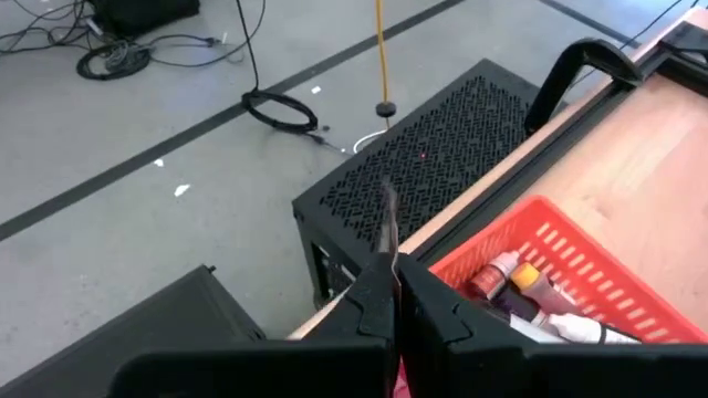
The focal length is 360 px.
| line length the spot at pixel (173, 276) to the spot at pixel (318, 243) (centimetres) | 70 |
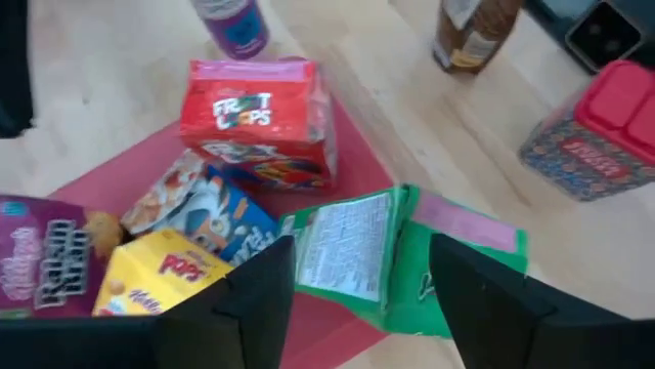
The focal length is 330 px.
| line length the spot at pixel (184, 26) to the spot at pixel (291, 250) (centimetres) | 32 |
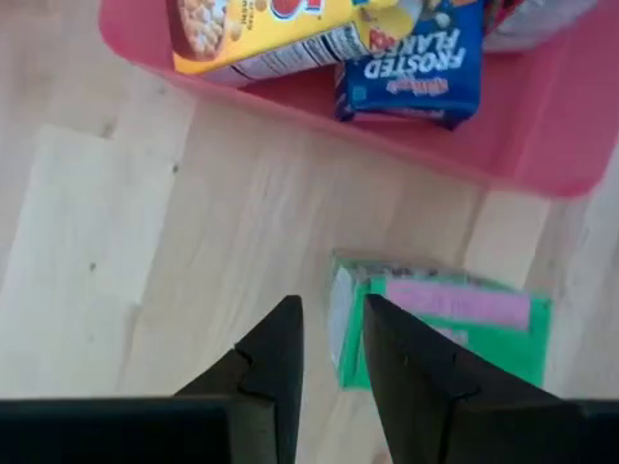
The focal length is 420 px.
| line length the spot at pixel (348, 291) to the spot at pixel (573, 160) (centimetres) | 15 |
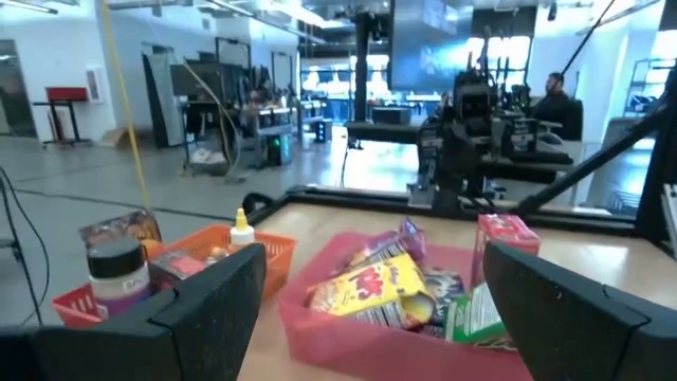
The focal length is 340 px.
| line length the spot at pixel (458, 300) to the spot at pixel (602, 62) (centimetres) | 495 |
